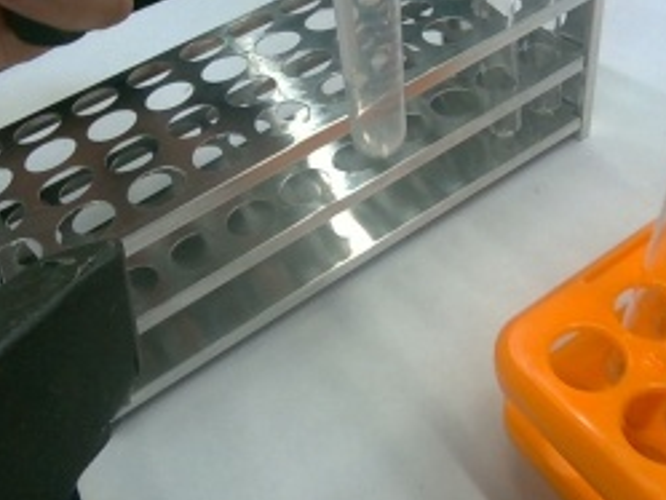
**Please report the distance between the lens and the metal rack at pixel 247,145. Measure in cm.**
19.0 centimeters.

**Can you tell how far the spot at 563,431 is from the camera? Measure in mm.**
129 millimeters.

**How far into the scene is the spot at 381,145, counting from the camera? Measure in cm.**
19.7 centimeters.

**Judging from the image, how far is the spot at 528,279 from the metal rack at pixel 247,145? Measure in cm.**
11.4 centimeters.

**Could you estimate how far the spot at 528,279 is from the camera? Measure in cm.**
21.6 centimeters.

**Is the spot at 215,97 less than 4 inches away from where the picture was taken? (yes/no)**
No.

